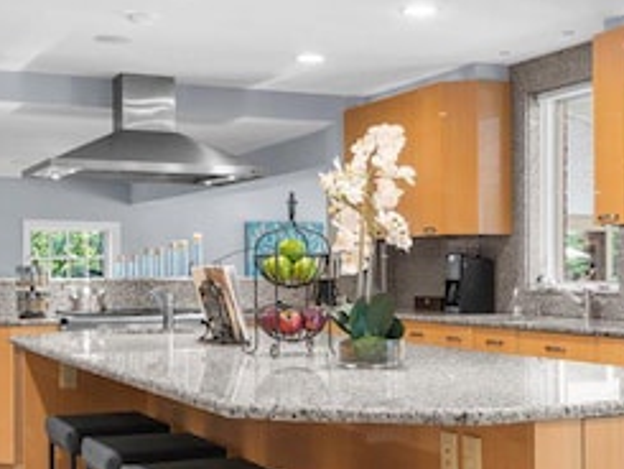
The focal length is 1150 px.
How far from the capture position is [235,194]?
14113 millimetres

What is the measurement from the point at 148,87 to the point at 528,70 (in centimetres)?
239

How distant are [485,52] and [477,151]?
0.59 metres

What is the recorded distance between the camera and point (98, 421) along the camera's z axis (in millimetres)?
4262

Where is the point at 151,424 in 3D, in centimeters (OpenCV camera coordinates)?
(-57, 68, 420)

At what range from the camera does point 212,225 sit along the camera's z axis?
14.4 m

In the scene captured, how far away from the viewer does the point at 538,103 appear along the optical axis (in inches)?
264

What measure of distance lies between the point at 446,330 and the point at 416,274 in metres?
1.68

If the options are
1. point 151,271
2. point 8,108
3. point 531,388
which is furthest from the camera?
point 151,271

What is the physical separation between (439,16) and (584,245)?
5.33 ft

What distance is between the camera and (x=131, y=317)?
7.16 meters

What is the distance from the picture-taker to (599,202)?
5.48 metres

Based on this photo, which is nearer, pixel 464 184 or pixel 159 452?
pixel 159 452

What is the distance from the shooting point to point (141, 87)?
741 cm

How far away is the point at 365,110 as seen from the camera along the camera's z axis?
7758 mm

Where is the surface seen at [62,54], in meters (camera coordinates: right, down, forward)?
(-1.39, -1.00, 6.73)

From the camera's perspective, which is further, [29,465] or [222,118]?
[222,118]

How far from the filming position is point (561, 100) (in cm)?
660

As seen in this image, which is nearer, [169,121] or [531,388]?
[531,388]

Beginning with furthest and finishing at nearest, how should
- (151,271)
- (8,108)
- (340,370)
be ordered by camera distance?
(151,271), (8,108), (340,370)

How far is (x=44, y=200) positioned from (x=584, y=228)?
31.8ft

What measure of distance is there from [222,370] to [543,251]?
12.6 feet

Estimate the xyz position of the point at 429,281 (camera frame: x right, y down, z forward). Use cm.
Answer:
(79, 32, 773)
